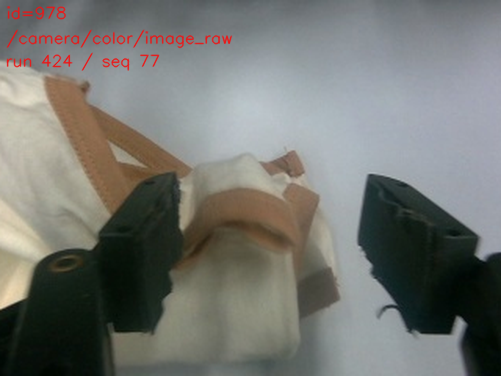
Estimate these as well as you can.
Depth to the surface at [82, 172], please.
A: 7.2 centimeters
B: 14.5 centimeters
B
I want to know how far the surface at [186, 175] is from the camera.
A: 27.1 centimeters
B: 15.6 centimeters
B
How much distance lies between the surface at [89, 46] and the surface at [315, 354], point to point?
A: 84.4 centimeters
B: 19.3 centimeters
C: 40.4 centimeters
B
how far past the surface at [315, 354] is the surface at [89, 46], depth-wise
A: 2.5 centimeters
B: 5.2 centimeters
B
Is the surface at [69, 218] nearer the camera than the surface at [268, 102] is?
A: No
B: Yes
B
